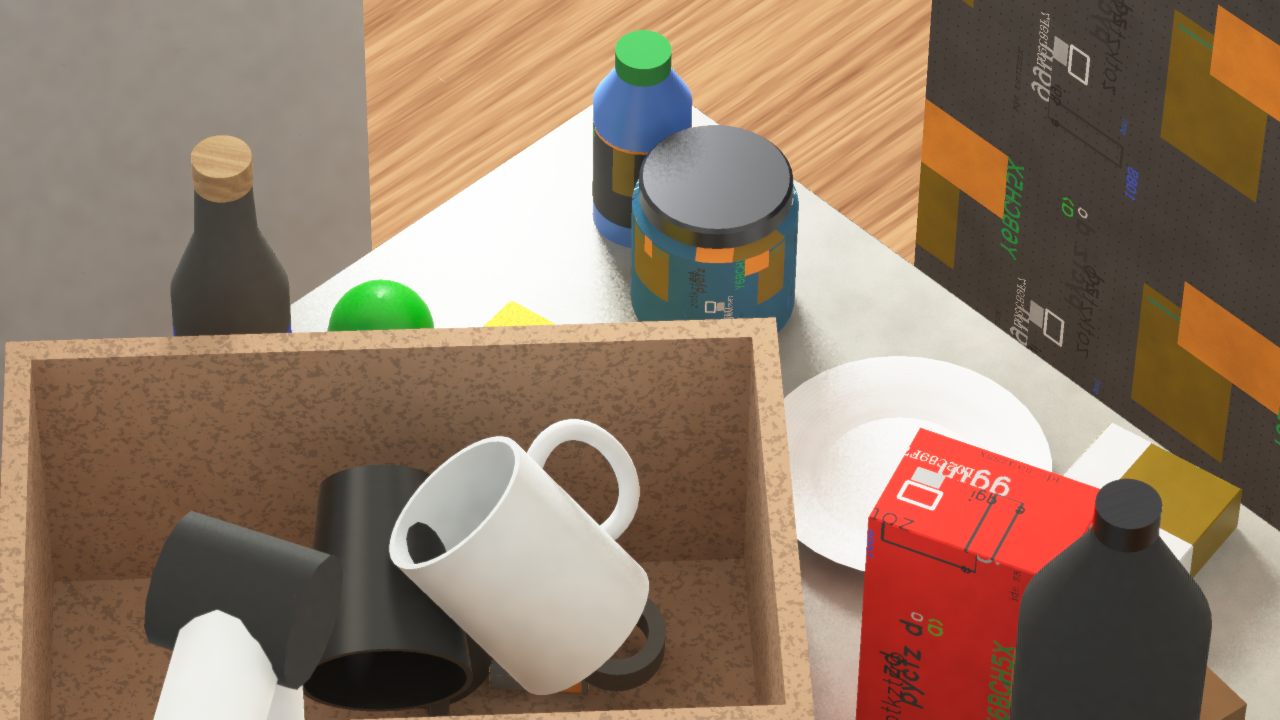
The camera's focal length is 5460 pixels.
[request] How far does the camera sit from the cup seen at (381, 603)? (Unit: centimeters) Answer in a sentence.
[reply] The camera is separated from the cup seen at (381, 603) by 261 centimeters.
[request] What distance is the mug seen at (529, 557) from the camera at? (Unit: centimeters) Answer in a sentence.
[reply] From the viewpoint of this photo, the mug seen at (529, 557) is 259 centimeters away.
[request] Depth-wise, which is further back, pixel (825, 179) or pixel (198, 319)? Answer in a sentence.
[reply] In this photo, of pixel (825, 179) and pixel (198, 319), the more distant one is pixel (825, 179).
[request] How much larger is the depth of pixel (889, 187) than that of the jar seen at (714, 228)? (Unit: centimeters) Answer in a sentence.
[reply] From the camera, pixel (889, 187) is more distant than the jar seen at (714, 228) by 112 centimeters.
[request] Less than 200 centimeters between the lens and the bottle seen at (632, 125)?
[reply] No
